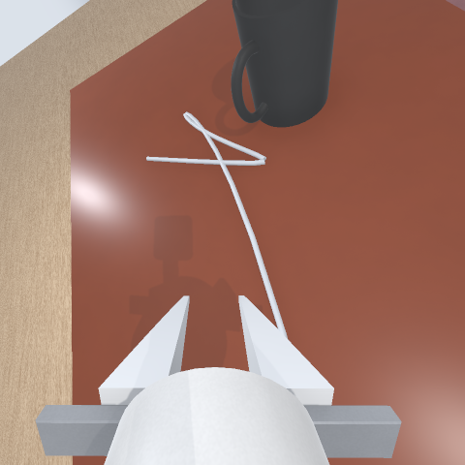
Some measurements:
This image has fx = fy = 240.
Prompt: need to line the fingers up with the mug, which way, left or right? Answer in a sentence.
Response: With respect to the fingers, the mug is located on the right.

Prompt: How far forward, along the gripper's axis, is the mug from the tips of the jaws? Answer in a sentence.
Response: The approach-axis offset between the TCP and the mug is 96 mm.

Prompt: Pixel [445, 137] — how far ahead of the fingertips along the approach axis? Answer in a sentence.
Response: Looking down the gripper's axis, the fingertips are behind pixel [445, 137] by 88 mm.

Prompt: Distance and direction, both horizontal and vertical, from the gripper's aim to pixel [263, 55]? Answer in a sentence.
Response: Getting the TCP in line with pixel [263, 55] takes 43 mm right and 177 mm up.

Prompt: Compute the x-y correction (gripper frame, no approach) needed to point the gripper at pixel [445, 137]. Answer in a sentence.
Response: Aiming the tool tip at pixel [445, 137] without moving forward requires 205 mm right and 110 mm up.

